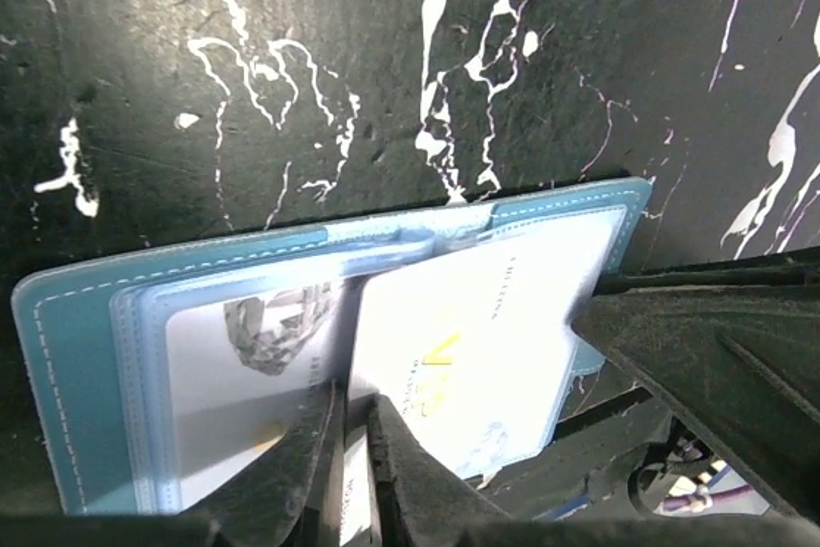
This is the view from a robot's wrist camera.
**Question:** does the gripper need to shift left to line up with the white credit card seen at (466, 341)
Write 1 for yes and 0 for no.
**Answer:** 0

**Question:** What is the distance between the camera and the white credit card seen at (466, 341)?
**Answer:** ~0.167 meters

